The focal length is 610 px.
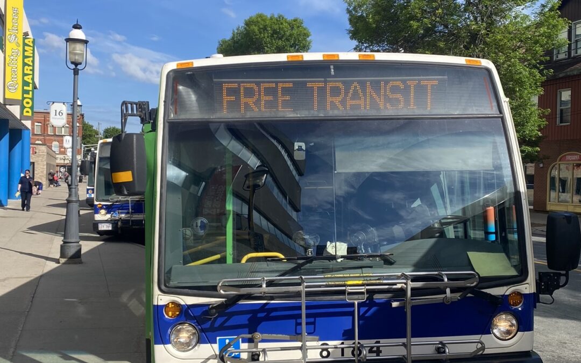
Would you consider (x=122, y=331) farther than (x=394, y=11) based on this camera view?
No

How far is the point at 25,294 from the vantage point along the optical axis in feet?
30.1

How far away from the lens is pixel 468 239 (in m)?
4.00

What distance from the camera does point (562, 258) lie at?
380 centimetres

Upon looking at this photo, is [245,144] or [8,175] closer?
[245,144]

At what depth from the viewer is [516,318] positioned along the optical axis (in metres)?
3.85

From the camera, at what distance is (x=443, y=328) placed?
377 centimetres

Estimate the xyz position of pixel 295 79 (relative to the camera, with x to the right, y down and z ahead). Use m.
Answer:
(0.03, -0.69, 4.10)

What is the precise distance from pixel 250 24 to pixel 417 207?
160 ft

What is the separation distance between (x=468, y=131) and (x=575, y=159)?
28084 millimetres

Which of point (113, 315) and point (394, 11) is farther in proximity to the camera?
point (394, 11)

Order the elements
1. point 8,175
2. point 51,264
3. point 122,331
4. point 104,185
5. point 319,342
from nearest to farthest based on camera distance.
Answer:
point 319,342, point 122,331, point 51,264, point 104,185, point 8,175

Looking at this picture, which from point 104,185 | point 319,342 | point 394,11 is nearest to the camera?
point 319,342

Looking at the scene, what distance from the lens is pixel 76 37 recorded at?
13.2m

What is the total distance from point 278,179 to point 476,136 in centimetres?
137

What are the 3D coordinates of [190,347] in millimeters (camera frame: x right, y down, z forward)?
(-603, 1005, 3666)

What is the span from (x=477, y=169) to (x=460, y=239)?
49 cm

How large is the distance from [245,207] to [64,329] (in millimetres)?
4347

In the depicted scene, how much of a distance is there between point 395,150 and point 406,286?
962 millimetres

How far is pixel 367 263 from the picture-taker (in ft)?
12.4

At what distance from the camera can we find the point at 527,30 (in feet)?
67.5

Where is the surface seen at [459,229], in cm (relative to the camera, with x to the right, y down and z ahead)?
(111, 32, 399)

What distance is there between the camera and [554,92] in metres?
30.1
